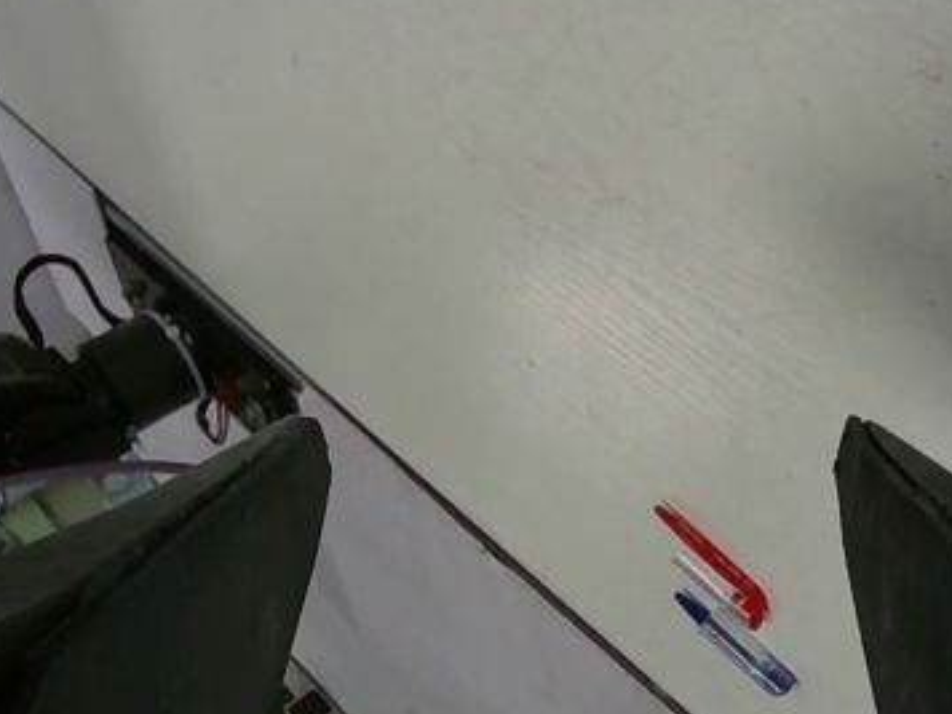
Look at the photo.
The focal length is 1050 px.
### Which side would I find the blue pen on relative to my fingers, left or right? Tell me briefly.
Right, I think.

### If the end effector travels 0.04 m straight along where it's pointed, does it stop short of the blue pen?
yep

